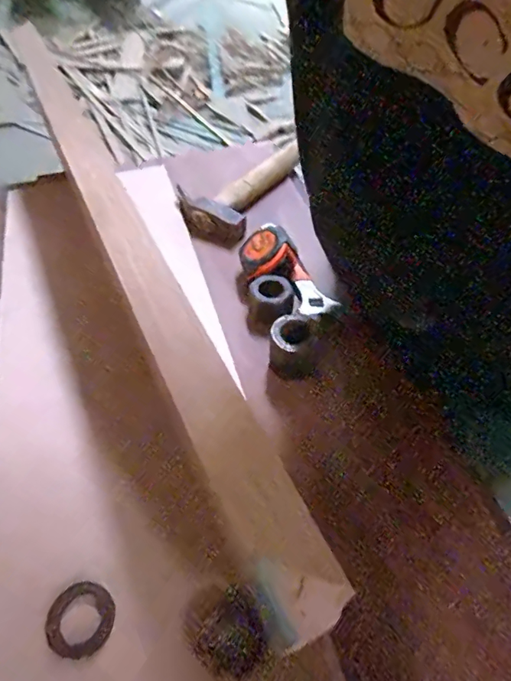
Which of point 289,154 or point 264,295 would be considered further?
point 289,154

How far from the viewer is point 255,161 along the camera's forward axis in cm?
259.5

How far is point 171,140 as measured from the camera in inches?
93.64

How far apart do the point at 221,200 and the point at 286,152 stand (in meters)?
0.14

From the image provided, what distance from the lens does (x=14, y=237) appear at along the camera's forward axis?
0.66 meters

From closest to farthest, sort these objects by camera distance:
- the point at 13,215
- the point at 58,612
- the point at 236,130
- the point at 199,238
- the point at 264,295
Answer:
the point at 58,612 → the point at 264,295 → the point at 199,238 → the point at 13,215 → the point at 236,130

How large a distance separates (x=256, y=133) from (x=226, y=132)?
0.774 ft

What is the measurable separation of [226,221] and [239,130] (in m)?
2.27

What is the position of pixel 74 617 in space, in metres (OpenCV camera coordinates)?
(-0.126, 0.193, 0.316)

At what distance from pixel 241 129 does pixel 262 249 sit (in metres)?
2.37

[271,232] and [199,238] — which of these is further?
[199,238]

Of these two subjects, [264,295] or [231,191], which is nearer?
[264,295]

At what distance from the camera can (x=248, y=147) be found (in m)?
2.53

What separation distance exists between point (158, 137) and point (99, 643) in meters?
2.49

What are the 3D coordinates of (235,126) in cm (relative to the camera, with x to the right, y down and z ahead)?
(-11.7, -123.7, 261.7)

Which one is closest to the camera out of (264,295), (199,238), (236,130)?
(264,295)

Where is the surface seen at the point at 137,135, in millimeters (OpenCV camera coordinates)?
(-652, -1129, 2496)

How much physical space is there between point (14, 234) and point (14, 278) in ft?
0.21

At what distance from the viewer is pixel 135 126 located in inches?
101.99

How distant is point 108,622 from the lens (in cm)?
31.8

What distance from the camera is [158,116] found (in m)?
2.58

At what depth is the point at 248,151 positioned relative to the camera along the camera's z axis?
252.5 centimetres

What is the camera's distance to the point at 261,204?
694mm
